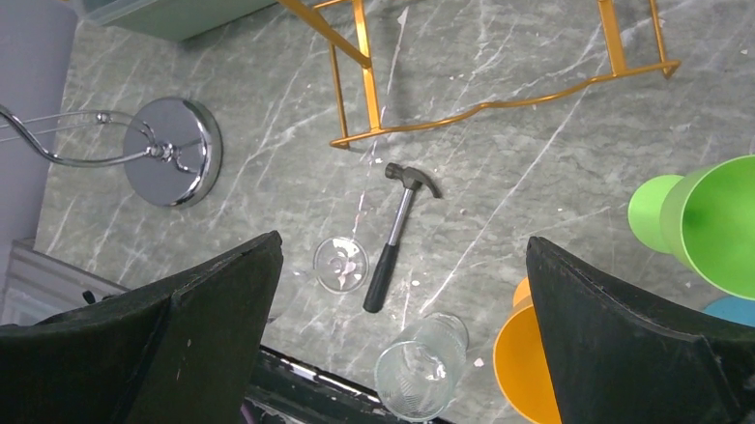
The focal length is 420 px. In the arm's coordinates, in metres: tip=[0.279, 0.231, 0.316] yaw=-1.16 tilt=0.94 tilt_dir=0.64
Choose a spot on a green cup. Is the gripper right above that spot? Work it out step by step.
Green cup: at (730, 216)
Going straight down, the gripper lands at: (502, 217)
Error right in the image ≈ 0.179 m
Error up in the image ≈ 0.004 m
Image right, in the arm's axes = (cos(yaw), sin(yaw)) = (cos(-1.16), sin(-1.16)) = (0.399, -0.917)
Image up, in the arm's axes = (-sin(yaw), cos(yaw)) = (0.917, 0.399)
Move = error right · image right + error up · image up = 0.179 · (0.399, -0.917) + 0.004 · (0.917, 0.399) = (0.075, -0.163) m
Goal = tip + move = (0.279, 0.231) + (0.075, -0.163) = (0.354, 0.068) m
Length of the move = √(0.075² + (-0.163)²) = 0.179 m
Lined up (within 0.02 m)? 0.179 ≥ 0.02, so no
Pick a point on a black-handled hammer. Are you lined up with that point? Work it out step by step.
Black-handled hammer: at (414, 178)
Going straight down, the gripper lands at: (502, 217)
Error right in the image ≈ -0.090 m
Error up in the image ≈ 0.042 m
Image right, in the arm's axes = (cos(yaw), sin(yaw)) = (cos(-1.16), sin(-1.16)) = (0.399, -0.917)
Image up, in the arm's axes = (-sin(yaw), cos(yaw)) = (0.917, 0.399)
Move = error right · image right + error up · image up = -0.090 · (0.399, -0.917) + 0.042 · (0.917, 0.399) = (0.003, 0.099) m
Goal = tip + move = (0.279, 0.231) + (0.003, 0.099) = (0.282, 0.330) m
Length of the move = √(0.003² + 0.099²) = 0.099 m
Lined up (within 0.02 m)? 0.099 ≥ 0.02, so no
